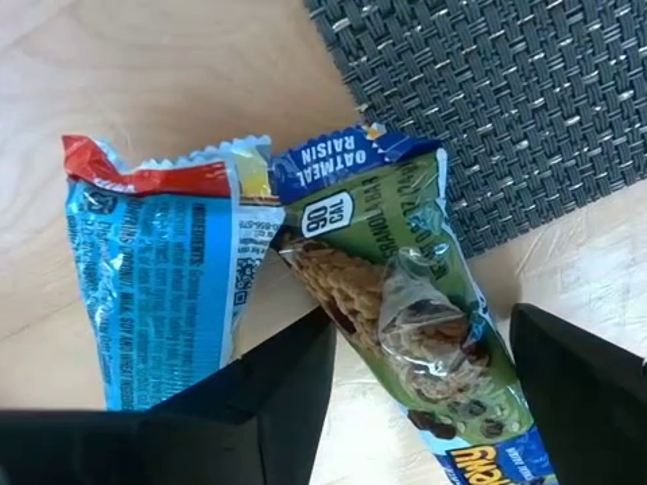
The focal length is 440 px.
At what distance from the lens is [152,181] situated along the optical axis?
0.076 metres

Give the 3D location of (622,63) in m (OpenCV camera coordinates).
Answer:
(0.058, -0.035, 0.079)

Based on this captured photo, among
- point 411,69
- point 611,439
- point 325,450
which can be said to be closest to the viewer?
point 611,439

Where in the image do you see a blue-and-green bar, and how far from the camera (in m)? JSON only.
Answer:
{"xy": [406, 303], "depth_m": 0.083}

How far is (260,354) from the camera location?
7.9 centimetres

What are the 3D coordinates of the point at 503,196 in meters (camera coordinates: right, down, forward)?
(0.040, -0.010, 0.092)

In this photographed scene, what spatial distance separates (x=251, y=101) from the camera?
8.4 cm

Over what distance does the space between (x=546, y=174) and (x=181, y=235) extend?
74 millimetres

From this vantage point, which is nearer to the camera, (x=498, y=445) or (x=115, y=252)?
(x=115, y=252)

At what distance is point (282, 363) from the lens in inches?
2.96

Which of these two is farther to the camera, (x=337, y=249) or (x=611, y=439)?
(x=337, y=249)

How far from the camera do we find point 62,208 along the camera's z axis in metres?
0.095

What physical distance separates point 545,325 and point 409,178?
0.041 m

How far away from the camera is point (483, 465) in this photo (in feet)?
0.335

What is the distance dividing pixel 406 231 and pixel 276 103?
0.035 meters

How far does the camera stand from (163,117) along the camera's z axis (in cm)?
8.6

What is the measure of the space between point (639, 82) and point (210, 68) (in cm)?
8.3

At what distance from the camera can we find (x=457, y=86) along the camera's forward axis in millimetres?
82
